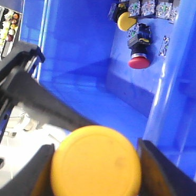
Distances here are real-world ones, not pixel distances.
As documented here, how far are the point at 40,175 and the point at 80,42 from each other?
19.99 inches

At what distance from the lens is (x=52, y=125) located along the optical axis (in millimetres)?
187

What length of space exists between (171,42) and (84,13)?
16.16 inches

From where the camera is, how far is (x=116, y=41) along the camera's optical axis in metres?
0.579

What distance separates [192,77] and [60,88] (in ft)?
1.298

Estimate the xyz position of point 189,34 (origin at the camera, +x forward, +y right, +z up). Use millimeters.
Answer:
(168, 58, 41)

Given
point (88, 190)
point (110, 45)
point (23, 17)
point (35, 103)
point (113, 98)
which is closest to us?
point (88, 190)

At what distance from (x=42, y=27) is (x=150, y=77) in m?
0.254

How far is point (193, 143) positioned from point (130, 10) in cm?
33.6

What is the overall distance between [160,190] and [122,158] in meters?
0.021

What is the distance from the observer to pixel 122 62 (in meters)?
0.549

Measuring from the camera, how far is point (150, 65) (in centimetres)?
45.9

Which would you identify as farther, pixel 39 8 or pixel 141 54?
pixel 39 8

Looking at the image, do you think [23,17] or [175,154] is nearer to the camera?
[175,154]

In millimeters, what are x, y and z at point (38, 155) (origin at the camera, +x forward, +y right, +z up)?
(100, -23, -22)

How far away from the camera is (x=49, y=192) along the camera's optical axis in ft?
0.321

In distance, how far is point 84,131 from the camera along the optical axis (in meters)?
0.105

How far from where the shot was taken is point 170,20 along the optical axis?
0.402 m

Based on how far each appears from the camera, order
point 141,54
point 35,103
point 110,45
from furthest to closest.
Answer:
1. point 110,45
2. point 141,54
3. point 35,103

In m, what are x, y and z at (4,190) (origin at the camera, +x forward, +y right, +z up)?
(0.079, -0.028, -0.028)

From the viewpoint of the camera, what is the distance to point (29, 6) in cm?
92.6

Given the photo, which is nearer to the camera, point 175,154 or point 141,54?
point 175,154

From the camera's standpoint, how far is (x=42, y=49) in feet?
1.794
